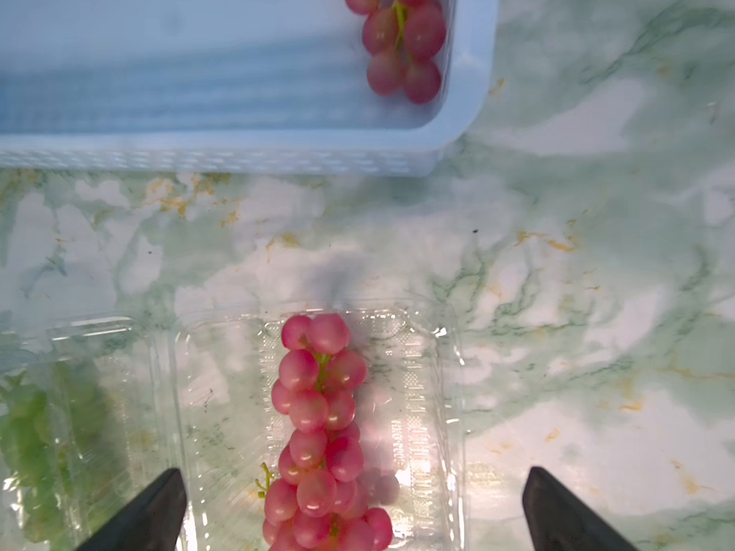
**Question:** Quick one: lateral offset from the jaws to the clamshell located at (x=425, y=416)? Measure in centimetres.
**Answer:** I'd say 4.3 cm to the right.

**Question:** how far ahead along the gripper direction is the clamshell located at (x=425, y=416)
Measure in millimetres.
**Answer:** 79 mm along the approach axis.

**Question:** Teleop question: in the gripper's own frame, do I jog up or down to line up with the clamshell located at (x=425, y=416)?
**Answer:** Go down.

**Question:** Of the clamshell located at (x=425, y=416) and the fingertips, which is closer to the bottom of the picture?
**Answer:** The fingertips are nearer the bottom of the picture than the clamshell located at (x=425, y=416).

